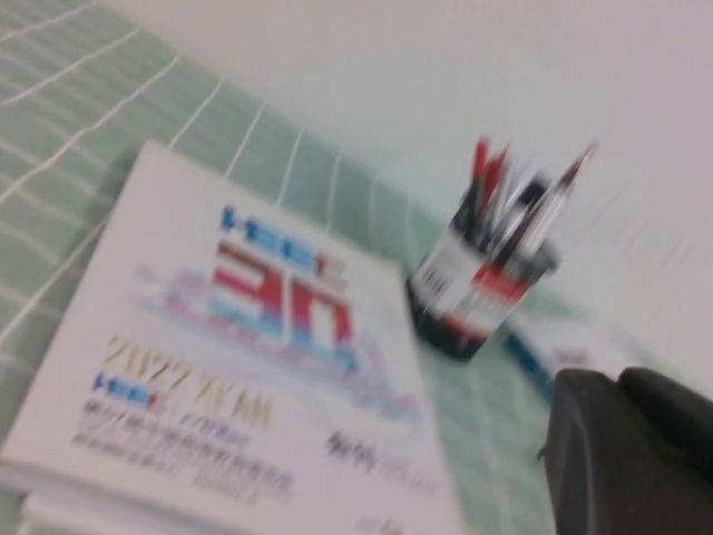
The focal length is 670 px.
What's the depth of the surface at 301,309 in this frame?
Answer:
42.4 centimeters
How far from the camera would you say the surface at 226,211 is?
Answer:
47.2 centimeters
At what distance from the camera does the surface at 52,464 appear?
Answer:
24.5 centimeters
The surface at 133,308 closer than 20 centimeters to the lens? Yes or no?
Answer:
no
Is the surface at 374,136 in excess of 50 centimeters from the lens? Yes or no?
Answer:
yes
